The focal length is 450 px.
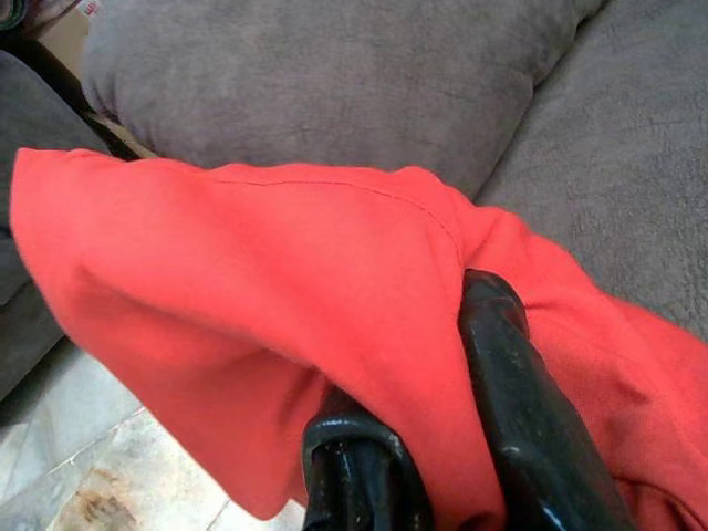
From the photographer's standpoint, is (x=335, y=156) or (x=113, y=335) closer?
(x=113, y=335)

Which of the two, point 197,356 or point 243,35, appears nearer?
point 197,356

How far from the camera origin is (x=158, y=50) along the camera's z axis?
0.214 meters

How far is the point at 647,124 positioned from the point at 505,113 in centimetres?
6.7

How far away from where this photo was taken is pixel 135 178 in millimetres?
83

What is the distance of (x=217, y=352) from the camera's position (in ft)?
0.291

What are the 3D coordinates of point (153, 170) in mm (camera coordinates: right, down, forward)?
(-37, -17, 84)

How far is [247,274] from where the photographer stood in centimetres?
6.6

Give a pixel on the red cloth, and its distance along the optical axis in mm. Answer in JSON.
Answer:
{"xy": [276, 322], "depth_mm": 62}

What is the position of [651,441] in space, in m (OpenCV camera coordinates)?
(0.055, 0.033, 0.081)

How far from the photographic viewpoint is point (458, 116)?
0.213m

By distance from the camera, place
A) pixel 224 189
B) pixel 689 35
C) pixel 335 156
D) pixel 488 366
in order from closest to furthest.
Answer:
pixel 488 366 → pixel 224 189 → pixel 335 156 → pixel 689 35

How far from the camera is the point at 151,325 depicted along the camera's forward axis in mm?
88

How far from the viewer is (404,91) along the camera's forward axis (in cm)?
20.1

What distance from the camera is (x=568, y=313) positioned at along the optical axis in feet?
0.323

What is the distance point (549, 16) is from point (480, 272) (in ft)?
0.712

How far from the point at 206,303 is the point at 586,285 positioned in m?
0.087

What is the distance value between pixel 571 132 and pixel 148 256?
230mm
